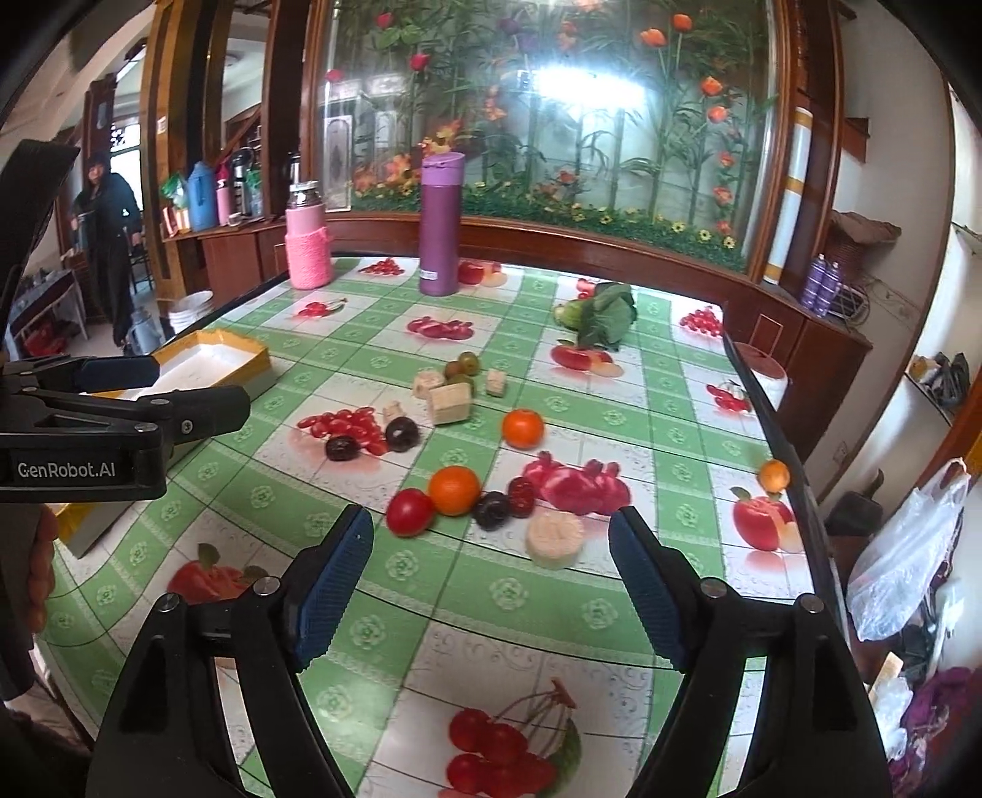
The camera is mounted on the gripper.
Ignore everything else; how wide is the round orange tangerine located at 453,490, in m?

0.035 m

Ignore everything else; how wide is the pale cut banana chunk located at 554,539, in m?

0.037 m

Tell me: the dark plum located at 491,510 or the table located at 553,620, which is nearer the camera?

the table

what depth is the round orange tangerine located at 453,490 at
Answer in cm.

24.0 cm

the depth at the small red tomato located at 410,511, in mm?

226 mm

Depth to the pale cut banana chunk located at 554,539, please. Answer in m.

0.215 m

